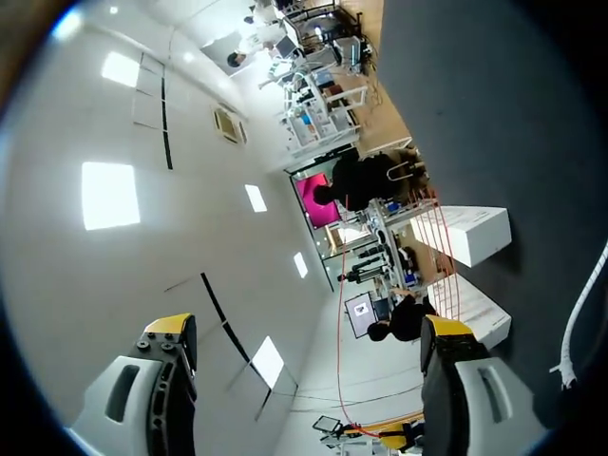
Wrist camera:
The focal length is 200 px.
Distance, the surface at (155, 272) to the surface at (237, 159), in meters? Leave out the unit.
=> 2.95
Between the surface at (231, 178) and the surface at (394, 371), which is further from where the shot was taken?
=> surface at (231, 178)
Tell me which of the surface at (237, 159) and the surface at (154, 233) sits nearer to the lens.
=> surface at (154, 233)
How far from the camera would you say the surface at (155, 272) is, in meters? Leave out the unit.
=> 1.33
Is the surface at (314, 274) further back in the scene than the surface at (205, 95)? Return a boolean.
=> True
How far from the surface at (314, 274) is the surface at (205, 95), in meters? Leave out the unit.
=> 5.54
